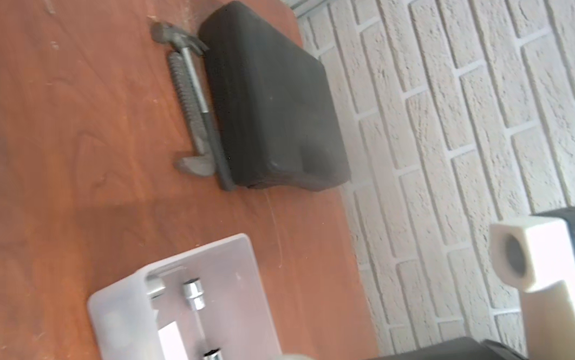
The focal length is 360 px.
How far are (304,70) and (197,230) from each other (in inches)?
10.85

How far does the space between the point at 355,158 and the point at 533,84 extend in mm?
306

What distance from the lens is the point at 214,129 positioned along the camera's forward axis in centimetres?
40.4

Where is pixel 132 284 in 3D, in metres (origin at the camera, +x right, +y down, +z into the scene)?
(-0.090, 0.058, 0.209)

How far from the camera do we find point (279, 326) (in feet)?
1.357

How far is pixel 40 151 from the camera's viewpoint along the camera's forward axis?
0.837 feet

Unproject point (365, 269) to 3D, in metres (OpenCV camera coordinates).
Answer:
(0.154, 0.169, 0.708)

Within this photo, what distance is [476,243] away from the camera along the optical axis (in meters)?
0.611

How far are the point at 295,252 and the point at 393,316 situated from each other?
0.309m

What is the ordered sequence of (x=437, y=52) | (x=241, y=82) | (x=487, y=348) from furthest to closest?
(x=437, y=52) > (x=241, y=82) > (x=487, y=348)

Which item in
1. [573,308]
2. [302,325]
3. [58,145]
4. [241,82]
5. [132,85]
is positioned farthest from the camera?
[302,325]

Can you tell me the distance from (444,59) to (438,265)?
338 millimetres

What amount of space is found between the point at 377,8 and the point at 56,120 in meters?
0.603

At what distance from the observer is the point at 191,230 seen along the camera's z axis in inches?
13.74

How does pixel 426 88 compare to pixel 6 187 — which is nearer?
pixel 6 187

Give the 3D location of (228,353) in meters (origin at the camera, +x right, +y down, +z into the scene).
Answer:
(-0.053, 0.147, 0.318)

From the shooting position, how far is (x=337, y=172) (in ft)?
1.731

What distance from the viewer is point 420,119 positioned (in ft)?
2.160

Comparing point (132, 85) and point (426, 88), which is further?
point (426, 88)

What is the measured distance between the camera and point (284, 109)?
43.1 centimetres

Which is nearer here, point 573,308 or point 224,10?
point 573,308

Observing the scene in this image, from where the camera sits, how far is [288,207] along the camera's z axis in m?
0.512

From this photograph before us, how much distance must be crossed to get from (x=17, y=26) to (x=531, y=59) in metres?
0.646
